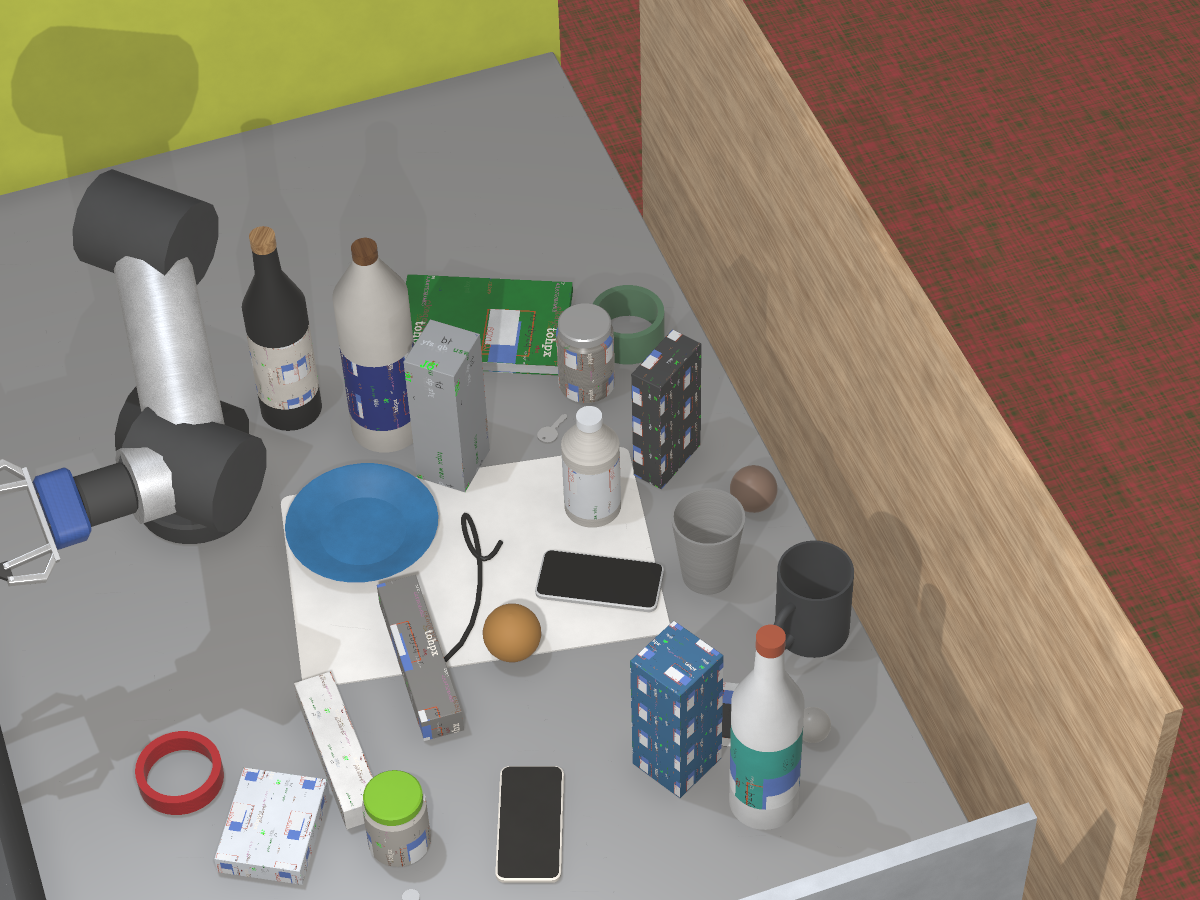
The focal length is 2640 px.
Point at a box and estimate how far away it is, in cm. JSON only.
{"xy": [676, 708], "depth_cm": 275.8}
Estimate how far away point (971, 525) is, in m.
2.996
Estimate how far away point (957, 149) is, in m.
4.548
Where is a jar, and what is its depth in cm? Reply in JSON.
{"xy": [585, 353], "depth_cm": 318.6}
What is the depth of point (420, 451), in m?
3.144
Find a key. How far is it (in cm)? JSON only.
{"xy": [551, 431], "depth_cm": 322.9}
